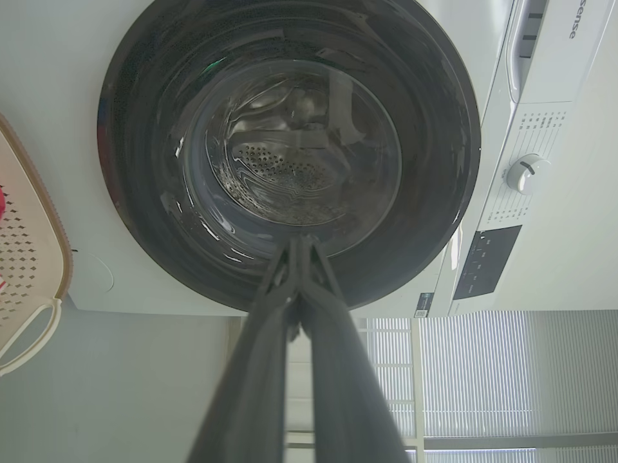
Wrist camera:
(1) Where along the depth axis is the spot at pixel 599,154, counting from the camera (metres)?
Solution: 0.457 m
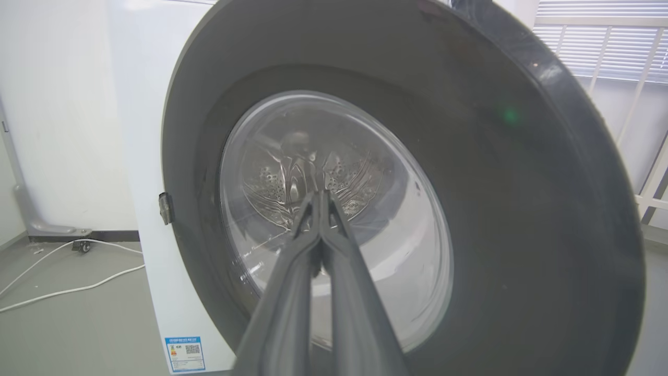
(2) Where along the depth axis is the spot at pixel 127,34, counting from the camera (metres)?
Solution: 0.317 m
